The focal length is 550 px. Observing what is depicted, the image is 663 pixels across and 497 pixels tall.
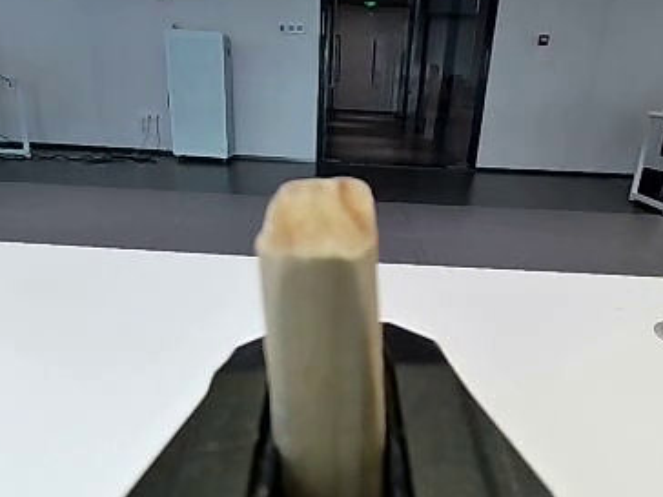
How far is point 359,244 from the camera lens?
6.1cm

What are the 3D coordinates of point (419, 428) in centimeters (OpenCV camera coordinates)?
(1.1, 2.2, 6.4)

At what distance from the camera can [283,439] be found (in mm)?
64

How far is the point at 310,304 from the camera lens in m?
0.060

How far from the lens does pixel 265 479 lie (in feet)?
0.200

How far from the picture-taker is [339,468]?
0.064 metres

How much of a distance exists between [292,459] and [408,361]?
0.021 meters

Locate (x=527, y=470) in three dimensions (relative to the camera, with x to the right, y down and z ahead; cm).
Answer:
(2.3, 2.6, 6.0)

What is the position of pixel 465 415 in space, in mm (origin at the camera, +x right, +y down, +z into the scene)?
(17, 21, 66)

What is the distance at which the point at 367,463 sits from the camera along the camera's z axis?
6.4cm

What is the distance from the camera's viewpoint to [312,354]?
6.1 centimetres

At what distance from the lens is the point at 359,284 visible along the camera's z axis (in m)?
0.060

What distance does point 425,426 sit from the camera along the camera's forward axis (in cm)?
6.4
